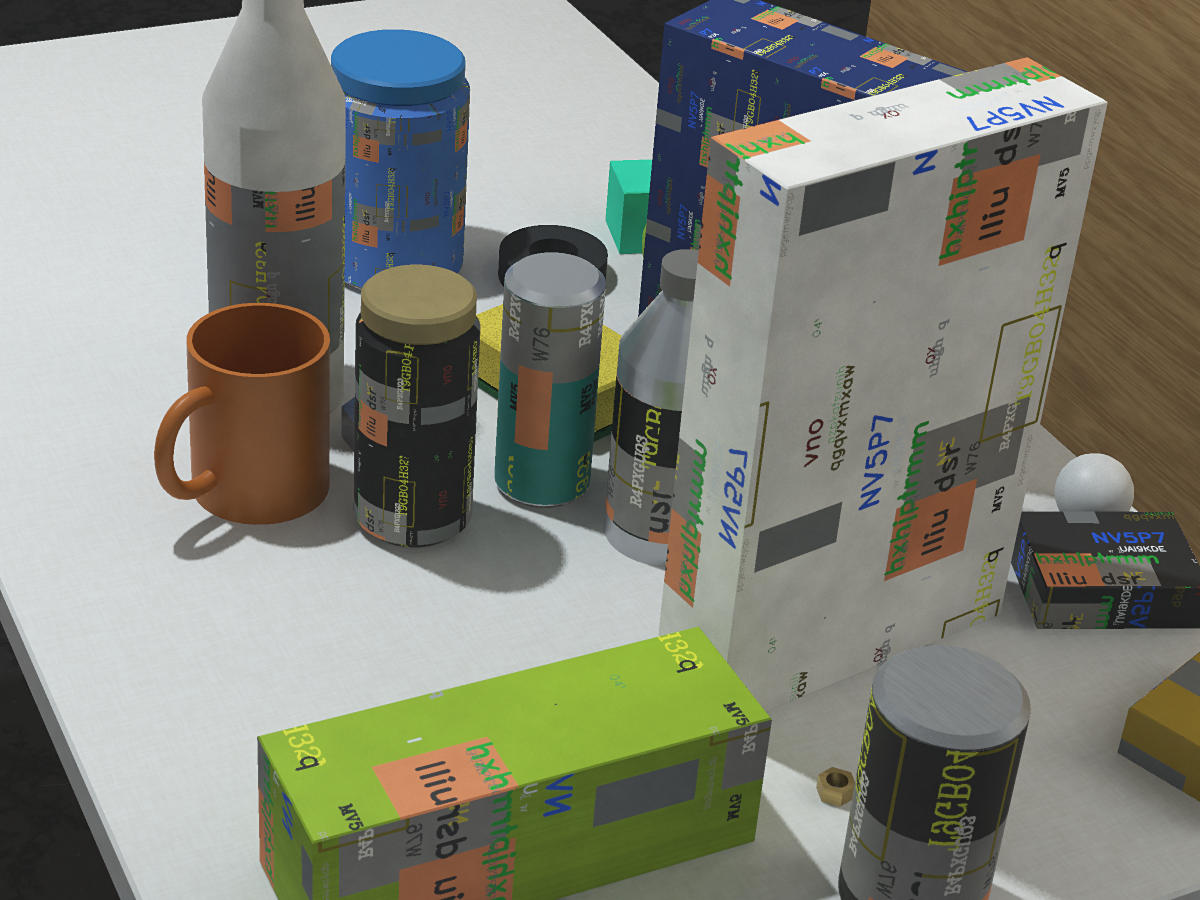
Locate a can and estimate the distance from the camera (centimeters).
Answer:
[548,378], 119.8 centimeters

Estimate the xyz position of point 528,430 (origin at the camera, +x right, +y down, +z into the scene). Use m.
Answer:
(-0.038, -0.010, 1.219)

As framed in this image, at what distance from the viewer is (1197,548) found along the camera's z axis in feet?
5.835

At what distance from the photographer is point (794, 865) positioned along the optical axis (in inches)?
40.70

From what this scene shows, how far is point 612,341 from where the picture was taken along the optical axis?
52.39 inches

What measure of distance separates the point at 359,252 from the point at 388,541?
0.876 feet

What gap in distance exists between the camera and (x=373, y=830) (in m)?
0.931

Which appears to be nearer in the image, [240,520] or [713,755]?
[713,755]

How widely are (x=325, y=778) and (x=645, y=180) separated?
630 millimetres

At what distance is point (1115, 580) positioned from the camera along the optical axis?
118.3 cm

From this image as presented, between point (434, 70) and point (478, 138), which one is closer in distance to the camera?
point (434, 70)

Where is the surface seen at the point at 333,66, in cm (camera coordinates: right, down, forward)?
(-15.9, -22.8, 136.5)

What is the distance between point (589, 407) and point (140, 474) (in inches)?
9.81

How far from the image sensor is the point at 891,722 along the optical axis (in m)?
0.938

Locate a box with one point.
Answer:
(1107, 570)

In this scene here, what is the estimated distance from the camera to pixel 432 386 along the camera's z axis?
1.150 metres

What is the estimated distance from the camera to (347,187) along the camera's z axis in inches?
54.65

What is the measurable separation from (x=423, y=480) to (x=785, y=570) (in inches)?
8.38

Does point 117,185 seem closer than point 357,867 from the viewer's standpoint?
No
